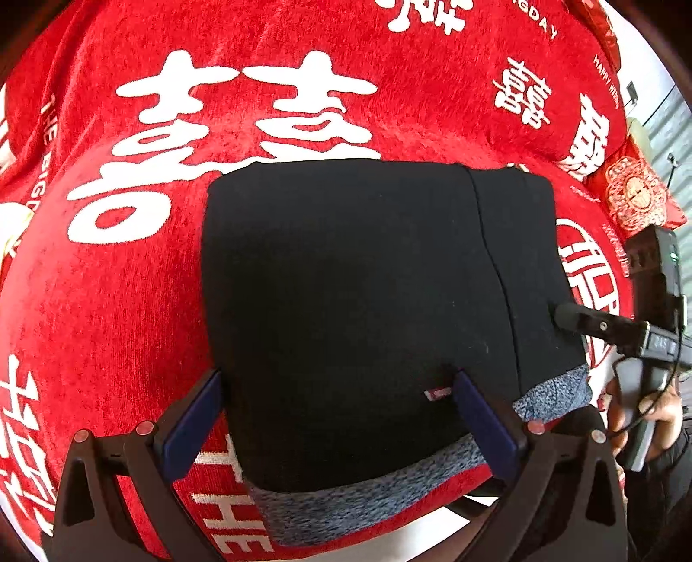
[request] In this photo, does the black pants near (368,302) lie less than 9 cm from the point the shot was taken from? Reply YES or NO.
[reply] NO.
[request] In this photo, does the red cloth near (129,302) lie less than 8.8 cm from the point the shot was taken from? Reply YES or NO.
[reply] NO.
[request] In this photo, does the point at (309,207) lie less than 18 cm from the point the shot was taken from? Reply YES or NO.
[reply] YES.
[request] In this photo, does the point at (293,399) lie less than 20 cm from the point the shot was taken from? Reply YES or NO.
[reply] YES.
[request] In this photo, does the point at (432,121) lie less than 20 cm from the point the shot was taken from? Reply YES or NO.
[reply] NO.
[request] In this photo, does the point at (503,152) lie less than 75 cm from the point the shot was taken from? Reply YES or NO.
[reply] YES.
